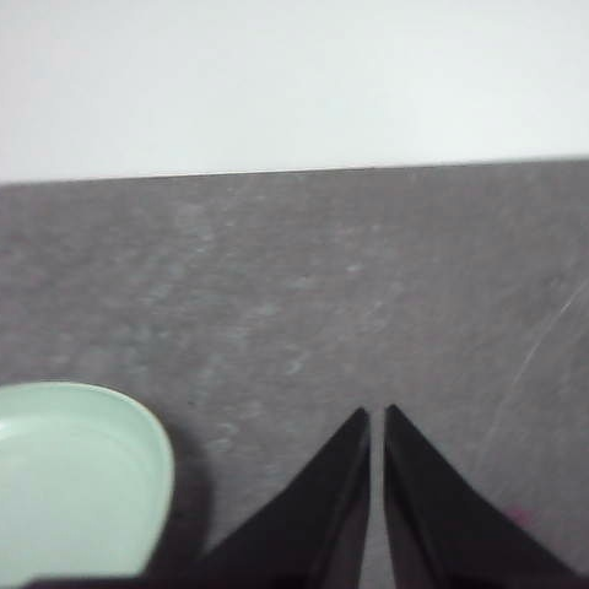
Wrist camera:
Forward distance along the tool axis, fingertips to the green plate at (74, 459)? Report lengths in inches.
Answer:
Approximately 5.5 in
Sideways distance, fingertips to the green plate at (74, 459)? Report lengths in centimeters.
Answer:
16.0 cm to the left
